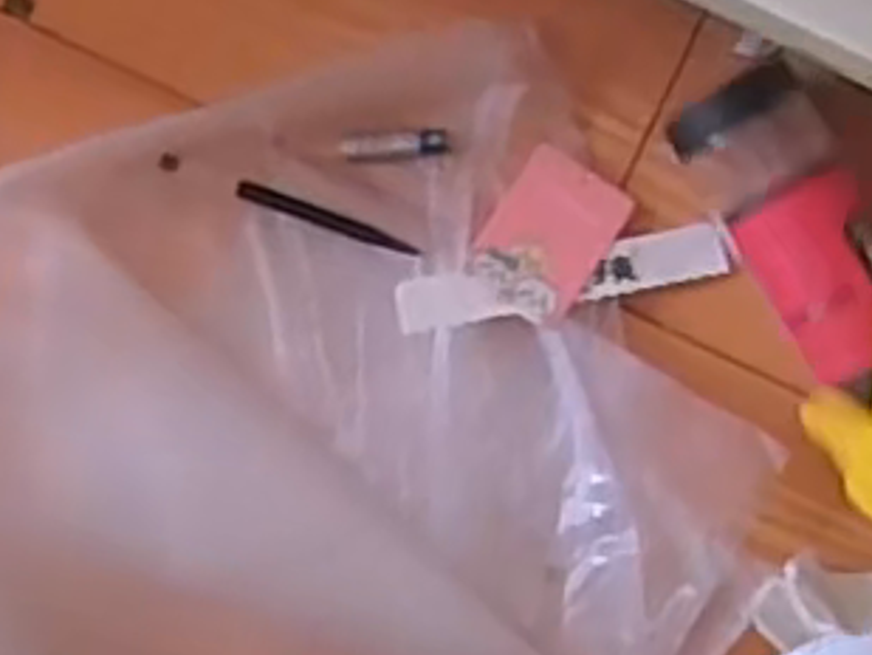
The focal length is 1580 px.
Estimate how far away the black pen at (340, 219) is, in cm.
63.1
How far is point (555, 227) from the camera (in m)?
0.618
